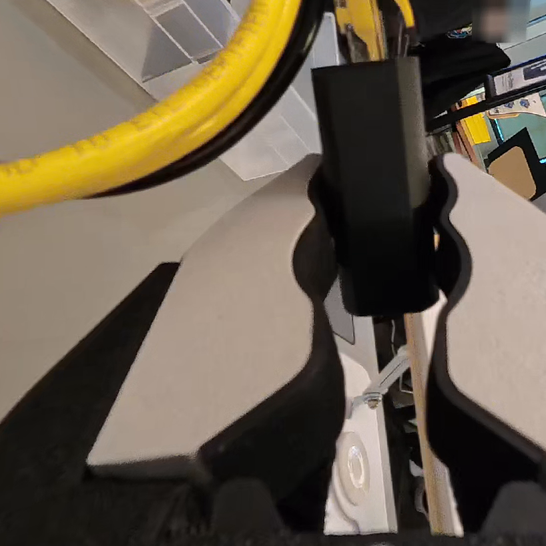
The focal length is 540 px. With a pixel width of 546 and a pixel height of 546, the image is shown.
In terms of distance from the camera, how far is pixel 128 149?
0.295ft

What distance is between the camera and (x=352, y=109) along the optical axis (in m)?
0.097

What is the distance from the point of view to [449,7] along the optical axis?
1.152 m

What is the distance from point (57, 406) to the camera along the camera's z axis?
78mm

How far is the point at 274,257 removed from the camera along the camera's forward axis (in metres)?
0.096

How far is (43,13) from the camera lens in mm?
347

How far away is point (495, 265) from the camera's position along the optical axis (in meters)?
0.086

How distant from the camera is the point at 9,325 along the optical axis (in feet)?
0.931

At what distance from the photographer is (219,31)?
34.9 centimetres
